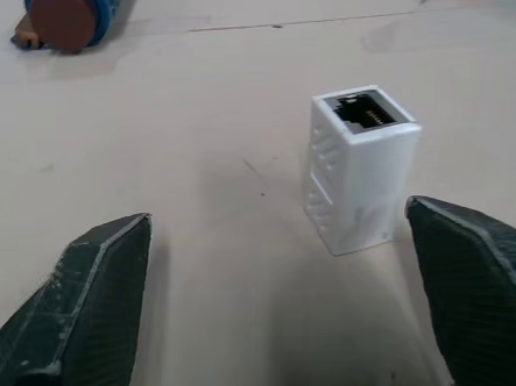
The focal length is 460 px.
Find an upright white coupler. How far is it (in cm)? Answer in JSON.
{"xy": [360, 166], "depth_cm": 9.6}
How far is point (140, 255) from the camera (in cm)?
9.4
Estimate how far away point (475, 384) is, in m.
0.072
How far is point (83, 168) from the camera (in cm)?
13.3
